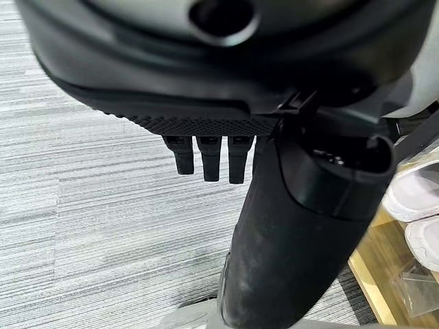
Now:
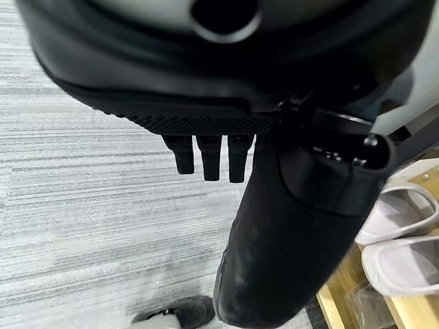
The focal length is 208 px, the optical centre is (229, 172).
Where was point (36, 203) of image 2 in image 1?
[83, 209]
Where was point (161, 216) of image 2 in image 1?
[194, 213]
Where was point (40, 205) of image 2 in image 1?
[87, 209]
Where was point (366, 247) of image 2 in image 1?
[409, 224]
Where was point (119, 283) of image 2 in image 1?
[162, 276]
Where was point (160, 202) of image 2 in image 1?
[192, 199]
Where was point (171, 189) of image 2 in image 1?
[201, 186]
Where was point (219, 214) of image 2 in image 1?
hidden
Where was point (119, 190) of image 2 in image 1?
[153, 192]
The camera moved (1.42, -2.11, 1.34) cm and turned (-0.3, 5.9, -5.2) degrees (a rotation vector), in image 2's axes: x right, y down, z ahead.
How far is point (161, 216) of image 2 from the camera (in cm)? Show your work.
Match in image 1: (194, 213)
Lens distortion: small
With the camera's turn undone = (194, 213) rotated by (0.3, -5.9, 5.2) degrees = (168, 208)
Parallax in y = 208 − 216 = -8 px, too small to triangulate
Depth by eye ≈ 57.5 cm
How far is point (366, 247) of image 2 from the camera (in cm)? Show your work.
Match in image 1: (409, 224)
Lens distortion: small
With the camera's turn undone = (409, 224) rotated by (0.3, -5.9, 5.2) degrees = (370, 233)
Parallax in y = 233 − 247 = -14 px
Pixels from centre = 233 − 172 = 61 px
Depth = (focal length × move down − pixels from centre × move ahead) ÷ parallax = (208 × (-2.11) − 61 × 1.34) ÷ (-14) = (-438.88 − 81.74) ÷ (-14) = -520.62 ÷ (-14) = 37.2 cm
